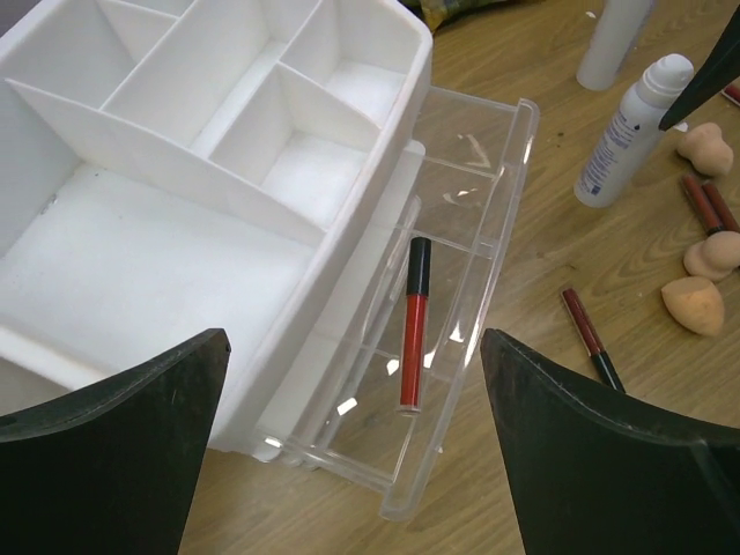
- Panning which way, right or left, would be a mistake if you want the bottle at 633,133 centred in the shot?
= left
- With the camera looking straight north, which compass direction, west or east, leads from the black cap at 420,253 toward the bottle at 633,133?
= east
